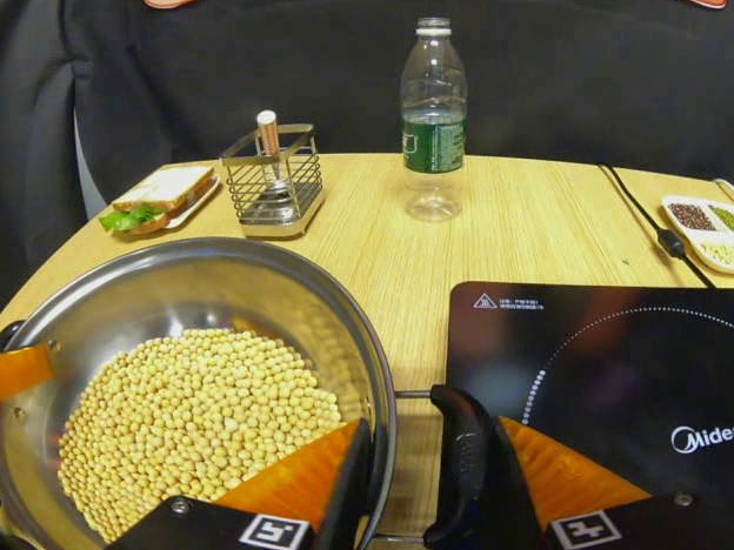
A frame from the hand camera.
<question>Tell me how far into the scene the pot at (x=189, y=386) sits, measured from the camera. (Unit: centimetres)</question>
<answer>21.6 centimetres</answer>
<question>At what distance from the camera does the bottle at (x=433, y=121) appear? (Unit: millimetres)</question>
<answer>317 millimetres</answer>
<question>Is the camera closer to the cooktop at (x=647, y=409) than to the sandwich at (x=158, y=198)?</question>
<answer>yes</answer>
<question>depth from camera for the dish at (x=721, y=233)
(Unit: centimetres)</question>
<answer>28.9 centimetres</answer>
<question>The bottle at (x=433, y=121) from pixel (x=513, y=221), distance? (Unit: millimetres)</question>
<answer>153 millimetres</answer>
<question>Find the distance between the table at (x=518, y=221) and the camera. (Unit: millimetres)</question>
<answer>383 millimetres</answer>
